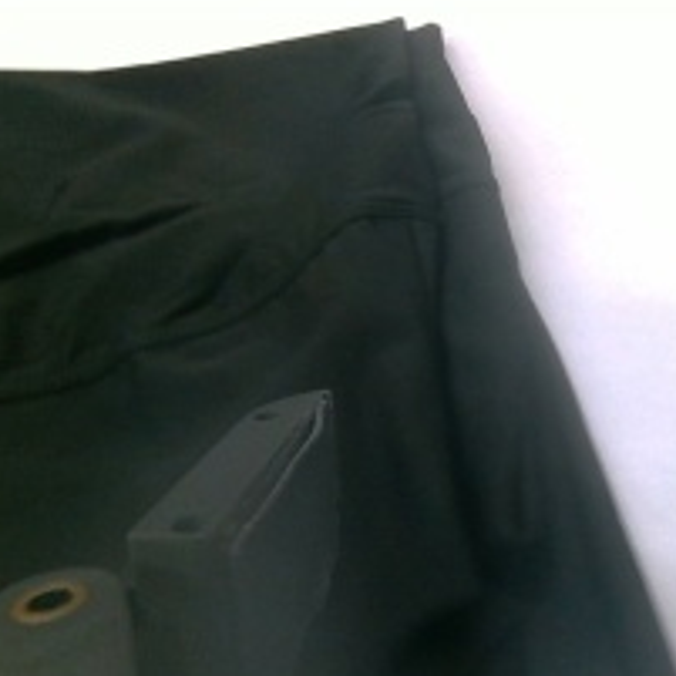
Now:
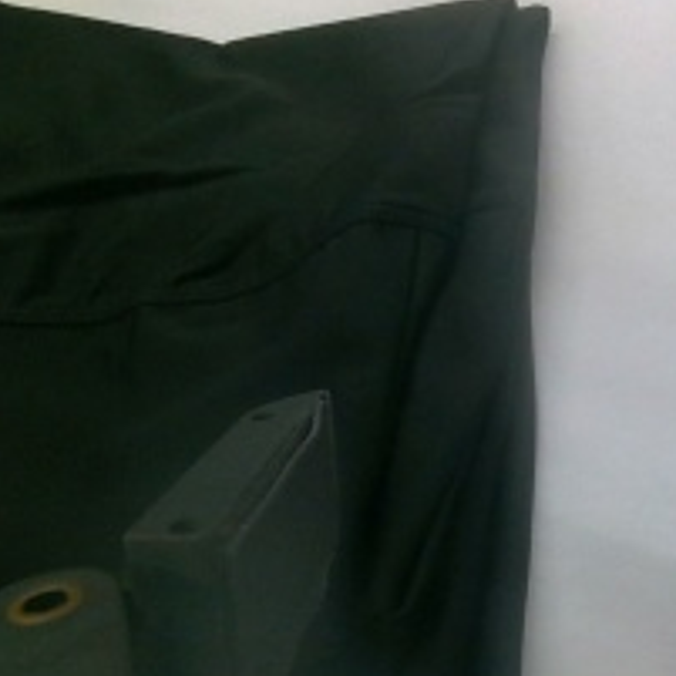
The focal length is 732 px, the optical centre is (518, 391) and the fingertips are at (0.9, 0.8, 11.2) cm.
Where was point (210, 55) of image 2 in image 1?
[89, 91]
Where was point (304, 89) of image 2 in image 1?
[222, 118]
